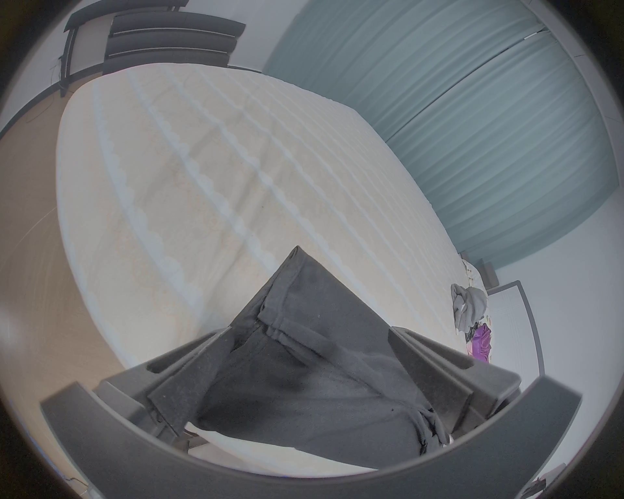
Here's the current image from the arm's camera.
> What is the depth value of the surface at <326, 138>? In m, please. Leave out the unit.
0.387
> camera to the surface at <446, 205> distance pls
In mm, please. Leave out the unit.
1248
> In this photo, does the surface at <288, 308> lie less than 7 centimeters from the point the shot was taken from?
no
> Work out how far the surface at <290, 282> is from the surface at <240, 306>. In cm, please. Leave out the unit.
5.1
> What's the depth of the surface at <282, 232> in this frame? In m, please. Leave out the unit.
0.194
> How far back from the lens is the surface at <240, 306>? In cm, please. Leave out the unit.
13.5
